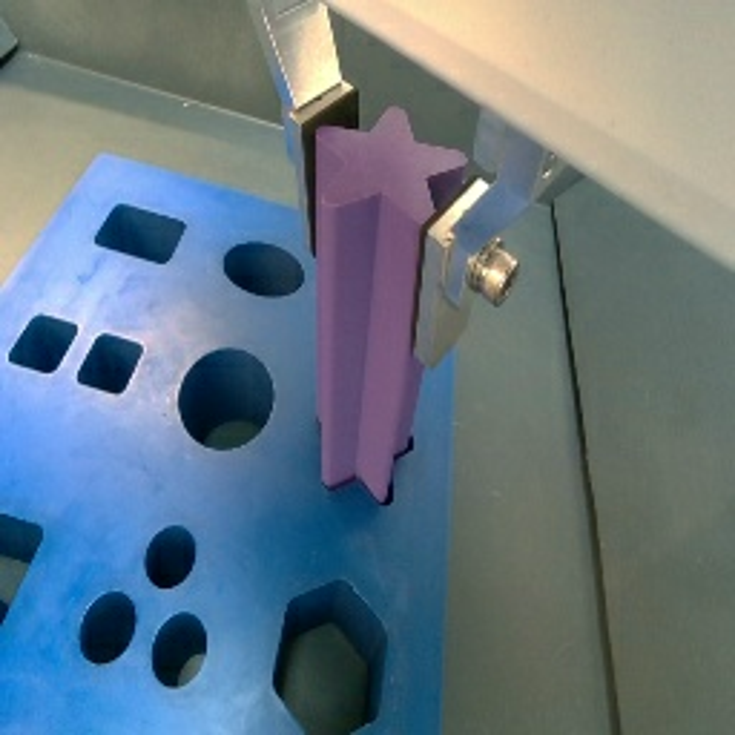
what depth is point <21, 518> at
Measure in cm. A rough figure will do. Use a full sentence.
The range from the camera to point <21, 518> is 17 centimeters.
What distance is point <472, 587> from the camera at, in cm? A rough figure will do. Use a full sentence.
Point <472, 587> has a depth from the camera of 23 centimeters.
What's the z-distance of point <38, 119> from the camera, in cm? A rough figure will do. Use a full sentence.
The camera is separated from point <38, 119> by 36 centimeters.
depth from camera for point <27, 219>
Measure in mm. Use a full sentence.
Point <27, 219> sits 309 millimeters from the camera.
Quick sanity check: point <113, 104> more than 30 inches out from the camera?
No.
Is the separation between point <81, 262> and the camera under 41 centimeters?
Yes.
